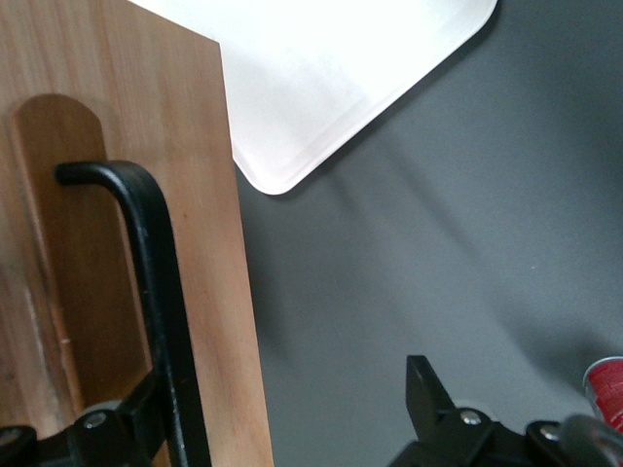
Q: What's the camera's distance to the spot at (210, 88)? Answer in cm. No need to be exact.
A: 20cm
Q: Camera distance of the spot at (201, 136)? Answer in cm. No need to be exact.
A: 19cm
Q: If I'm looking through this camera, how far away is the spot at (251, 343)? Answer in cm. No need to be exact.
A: 23cm
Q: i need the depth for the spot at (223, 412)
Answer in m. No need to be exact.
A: 0.20m
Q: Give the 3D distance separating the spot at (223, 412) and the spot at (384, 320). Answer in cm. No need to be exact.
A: 21cm
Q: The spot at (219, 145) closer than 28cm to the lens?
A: yep
